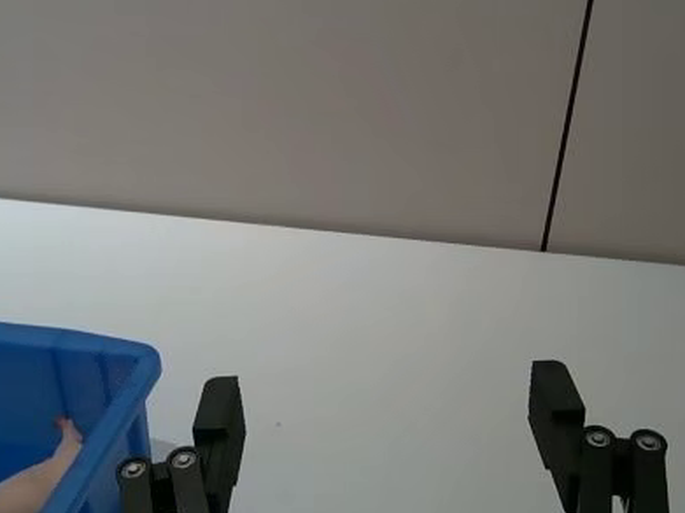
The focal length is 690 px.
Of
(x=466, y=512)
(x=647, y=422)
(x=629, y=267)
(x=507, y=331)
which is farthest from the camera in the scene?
(x=629, y=267)

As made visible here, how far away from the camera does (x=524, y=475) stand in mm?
366

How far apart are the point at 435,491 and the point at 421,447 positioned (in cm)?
2.9

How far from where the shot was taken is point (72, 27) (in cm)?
51.6

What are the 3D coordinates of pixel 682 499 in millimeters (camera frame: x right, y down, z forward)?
(175, 125, 355)

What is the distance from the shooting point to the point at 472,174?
52.8 centimetres

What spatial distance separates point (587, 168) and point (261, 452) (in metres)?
0.315

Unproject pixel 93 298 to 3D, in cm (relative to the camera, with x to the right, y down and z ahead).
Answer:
(-17.0, 2.8, 48.2)

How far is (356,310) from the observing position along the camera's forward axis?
0.479 meters

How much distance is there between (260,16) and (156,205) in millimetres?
187

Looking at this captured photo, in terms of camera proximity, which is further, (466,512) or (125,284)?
(125,284)

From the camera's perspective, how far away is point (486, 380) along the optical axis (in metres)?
0.426

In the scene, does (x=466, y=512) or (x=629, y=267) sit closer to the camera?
(x=466, y=512)

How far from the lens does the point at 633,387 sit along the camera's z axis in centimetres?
42.3

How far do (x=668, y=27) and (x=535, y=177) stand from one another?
0.459ft

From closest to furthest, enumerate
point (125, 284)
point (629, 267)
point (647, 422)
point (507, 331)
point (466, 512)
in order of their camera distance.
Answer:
point (466, 512), point (647, 422), point (507, 331), point (125, 284), point (629, 267)

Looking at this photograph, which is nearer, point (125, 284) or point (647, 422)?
point (647, 422)

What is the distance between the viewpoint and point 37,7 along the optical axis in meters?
0.512

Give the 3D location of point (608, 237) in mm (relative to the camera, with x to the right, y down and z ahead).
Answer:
(211, -15, 538)

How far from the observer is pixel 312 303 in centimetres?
48.5

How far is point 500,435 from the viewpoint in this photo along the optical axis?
390 mm

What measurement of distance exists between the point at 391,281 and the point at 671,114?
235mm
